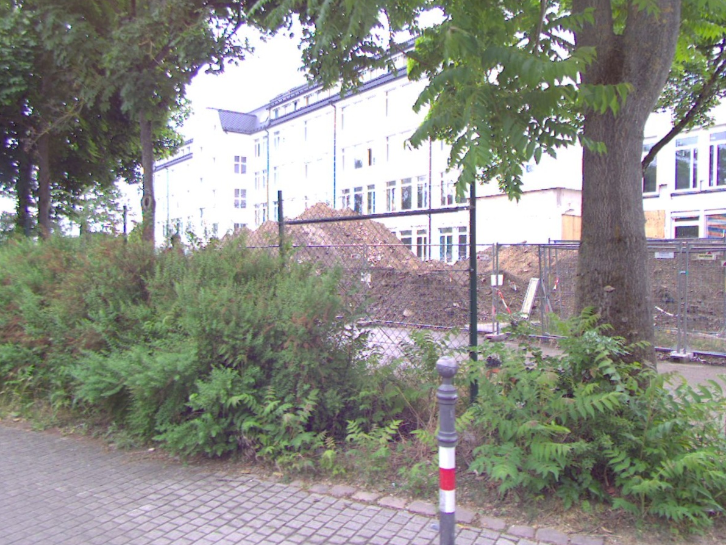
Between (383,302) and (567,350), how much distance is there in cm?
1238

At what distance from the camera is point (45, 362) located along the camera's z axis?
6.06 meters

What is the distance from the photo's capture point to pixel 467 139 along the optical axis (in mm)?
3191

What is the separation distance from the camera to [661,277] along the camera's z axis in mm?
15362

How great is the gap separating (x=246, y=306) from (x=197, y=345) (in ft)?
1.94

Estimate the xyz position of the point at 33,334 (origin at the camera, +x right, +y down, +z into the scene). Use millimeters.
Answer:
(-3100, 565, 5449)

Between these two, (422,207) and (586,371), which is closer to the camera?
(586,371)

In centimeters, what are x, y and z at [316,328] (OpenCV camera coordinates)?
(-38, 44, 484)

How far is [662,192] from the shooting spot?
34567 millimetres

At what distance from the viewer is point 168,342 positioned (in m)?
4.90

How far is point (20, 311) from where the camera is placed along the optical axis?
5.41m

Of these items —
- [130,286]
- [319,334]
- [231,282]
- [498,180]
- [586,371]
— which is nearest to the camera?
[498,180]

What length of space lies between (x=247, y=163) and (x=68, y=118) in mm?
65103

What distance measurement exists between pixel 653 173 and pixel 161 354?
3542 centimetres

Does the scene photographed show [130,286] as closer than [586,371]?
No

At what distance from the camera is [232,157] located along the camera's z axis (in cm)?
7180

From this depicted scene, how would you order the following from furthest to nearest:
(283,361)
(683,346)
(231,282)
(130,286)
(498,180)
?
1. (683,346)
2. (130,286)
3. (231,282)
4. (283,361)
5. (498,180)

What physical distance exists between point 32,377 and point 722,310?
1410 centimetres

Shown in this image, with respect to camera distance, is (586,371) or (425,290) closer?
(586,371)

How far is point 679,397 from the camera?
24.8 ft

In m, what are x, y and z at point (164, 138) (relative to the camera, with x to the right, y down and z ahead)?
(-5.88, -3.80, 17.36)

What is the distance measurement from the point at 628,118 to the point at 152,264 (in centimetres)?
451

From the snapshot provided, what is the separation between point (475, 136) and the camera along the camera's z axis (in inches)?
127
